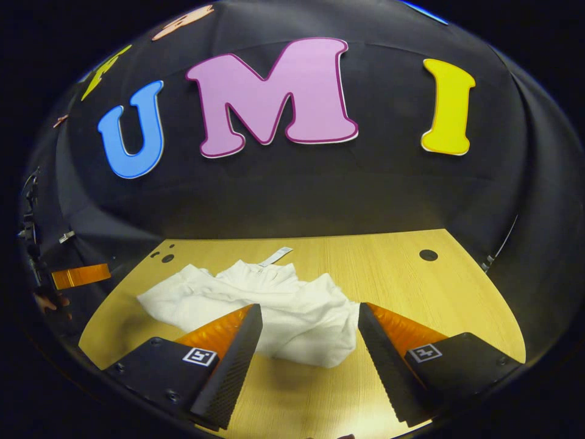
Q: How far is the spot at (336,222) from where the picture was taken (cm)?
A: 56.2cm
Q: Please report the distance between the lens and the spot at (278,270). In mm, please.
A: 474mm
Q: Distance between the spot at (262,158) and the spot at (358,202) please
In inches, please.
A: 11.0in
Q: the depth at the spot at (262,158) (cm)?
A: 43.5cm
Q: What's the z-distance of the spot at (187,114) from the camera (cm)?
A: 34.3cm
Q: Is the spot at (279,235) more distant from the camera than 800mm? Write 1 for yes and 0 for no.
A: 0
